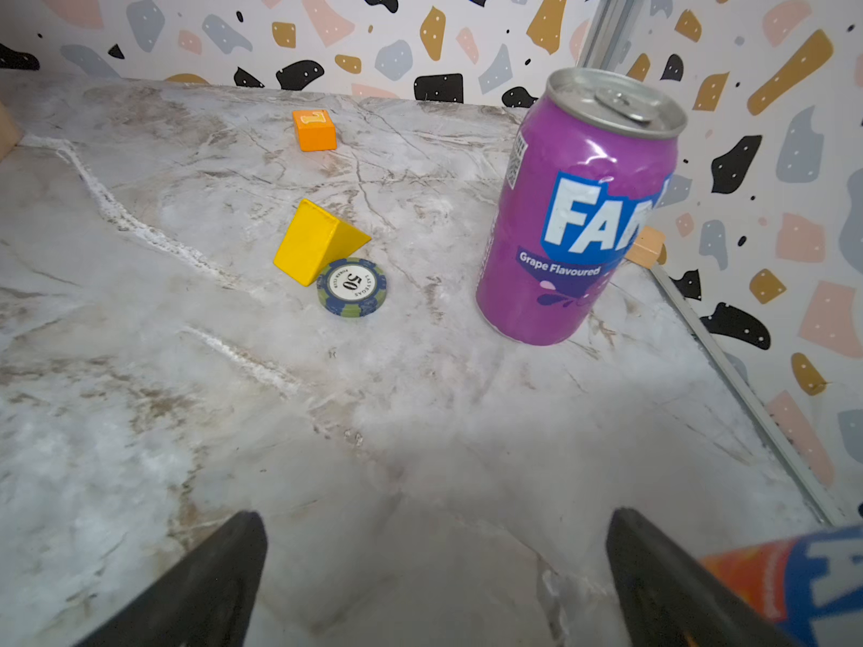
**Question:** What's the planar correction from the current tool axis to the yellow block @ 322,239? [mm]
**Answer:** Left 69 mm, up 34 mm.

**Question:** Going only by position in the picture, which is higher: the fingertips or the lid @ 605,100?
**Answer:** The lid @ 605,100.

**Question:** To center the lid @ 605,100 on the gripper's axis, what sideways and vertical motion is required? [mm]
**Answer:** Right 62 mm, up 96 mm.

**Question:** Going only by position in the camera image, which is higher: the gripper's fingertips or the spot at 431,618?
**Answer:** The gripper's fingertips.

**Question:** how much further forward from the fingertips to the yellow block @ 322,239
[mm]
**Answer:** 145 mm.

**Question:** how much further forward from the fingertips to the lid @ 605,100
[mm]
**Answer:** 95 mm.

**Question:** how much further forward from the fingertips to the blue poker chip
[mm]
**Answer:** 137 mm.

